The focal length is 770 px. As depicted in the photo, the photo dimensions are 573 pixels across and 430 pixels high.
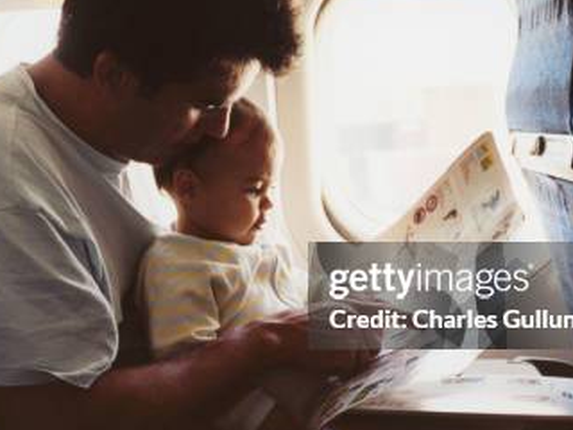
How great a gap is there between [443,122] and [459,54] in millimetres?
157

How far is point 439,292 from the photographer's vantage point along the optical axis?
3.85ft

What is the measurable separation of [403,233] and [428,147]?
558 mm

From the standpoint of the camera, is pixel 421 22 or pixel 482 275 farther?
pixel 421 22

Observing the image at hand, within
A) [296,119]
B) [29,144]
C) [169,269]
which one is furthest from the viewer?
[296,119]

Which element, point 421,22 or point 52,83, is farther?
point 421,22

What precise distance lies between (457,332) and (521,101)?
0.37 metres

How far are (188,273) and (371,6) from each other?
0.84 metres

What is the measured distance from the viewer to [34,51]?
1.73m

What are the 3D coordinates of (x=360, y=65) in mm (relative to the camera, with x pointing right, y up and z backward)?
(163, 332, -1716)

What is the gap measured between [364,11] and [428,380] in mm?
893

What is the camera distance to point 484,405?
94cm

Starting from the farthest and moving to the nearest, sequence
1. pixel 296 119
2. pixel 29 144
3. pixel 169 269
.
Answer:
pixel 296 119 > pixel 169 269 > pixel 29 144

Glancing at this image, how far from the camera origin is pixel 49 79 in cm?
103

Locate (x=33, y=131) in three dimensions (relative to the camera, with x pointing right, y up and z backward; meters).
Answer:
(-0.32, 0.10, -0.94)

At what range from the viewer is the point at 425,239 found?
1204 mm

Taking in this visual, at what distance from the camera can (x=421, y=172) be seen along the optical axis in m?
1.79

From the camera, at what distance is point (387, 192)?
1.77 m

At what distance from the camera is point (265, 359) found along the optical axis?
3.29 feet

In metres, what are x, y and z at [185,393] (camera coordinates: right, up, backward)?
(-0.12, -0.22, -0.95)

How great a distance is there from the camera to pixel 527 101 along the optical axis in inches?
46.7

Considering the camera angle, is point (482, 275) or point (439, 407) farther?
point (482, 275)

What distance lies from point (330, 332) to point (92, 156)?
40 cm
